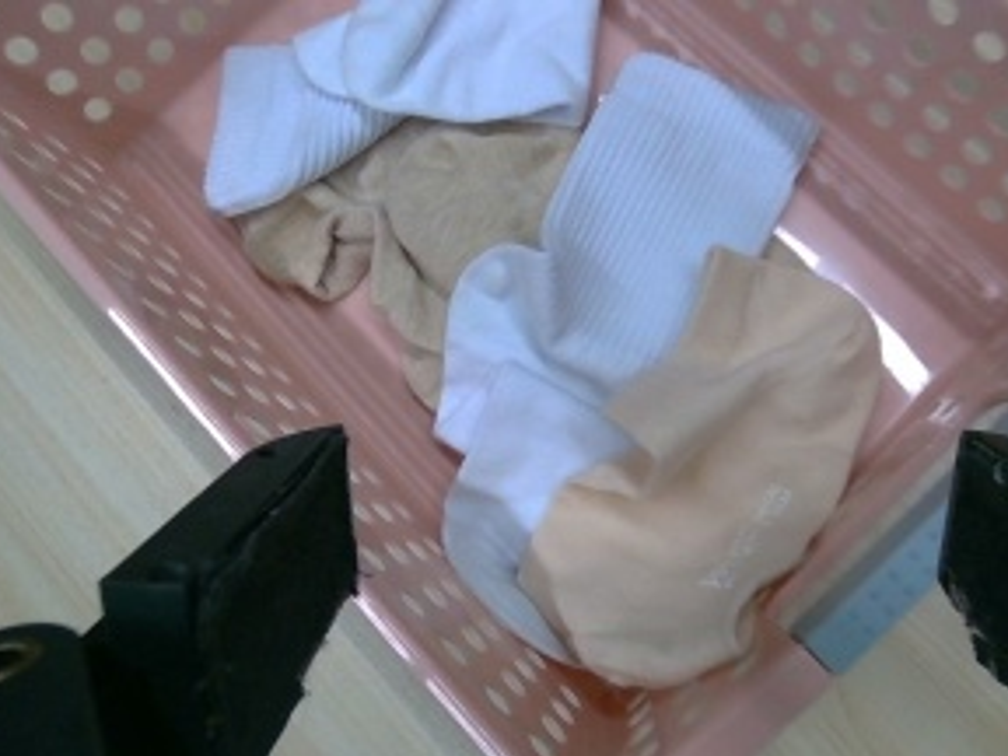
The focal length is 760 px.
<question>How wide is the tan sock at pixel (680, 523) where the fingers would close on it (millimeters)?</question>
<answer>67</answer>
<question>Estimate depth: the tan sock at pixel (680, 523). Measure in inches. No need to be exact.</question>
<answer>9</answer>
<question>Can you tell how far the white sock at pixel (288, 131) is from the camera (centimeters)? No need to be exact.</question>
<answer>26</answer>
